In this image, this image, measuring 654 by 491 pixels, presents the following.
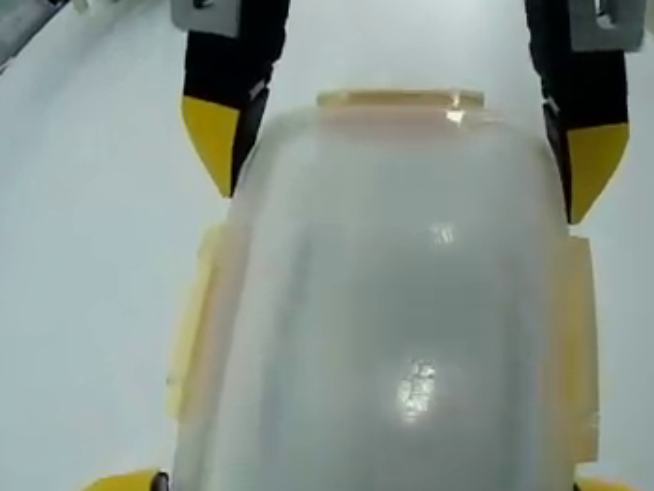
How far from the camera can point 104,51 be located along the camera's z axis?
442mm

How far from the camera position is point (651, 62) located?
225 mm

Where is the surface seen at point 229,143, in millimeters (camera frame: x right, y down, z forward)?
(-32, -33, 123)

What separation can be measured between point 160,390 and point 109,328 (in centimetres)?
5.9

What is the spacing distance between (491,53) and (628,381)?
0.238m

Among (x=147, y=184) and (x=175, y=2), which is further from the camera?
(x=147, y=184)

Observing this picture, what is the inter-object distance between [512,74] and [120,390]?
0.319 m

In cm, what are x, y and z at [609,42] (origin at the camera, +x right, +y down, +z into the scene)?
(6.8, -5.5, 7.1)

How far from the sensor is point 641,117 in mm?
200

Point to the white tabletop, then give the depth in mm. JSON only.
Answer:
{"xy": [38, 340], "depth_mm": 227}

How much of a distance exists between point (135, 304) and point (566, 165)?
0.225 meters

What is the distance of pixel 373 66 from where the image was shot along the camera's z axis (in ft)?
0.876

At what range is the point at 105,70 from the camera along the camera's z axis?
40.1cm

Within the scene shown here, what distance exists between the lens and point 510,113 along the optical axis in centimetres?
22.0

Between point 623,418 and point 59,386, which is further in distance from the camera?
point 59,386

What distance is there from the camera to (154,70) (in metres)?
0.352

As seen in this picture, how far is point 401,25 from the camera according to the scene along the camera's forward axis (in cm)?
29.0

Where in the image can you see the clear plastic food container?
(379, 386)

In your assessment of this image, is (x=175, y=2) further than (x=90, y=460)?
No
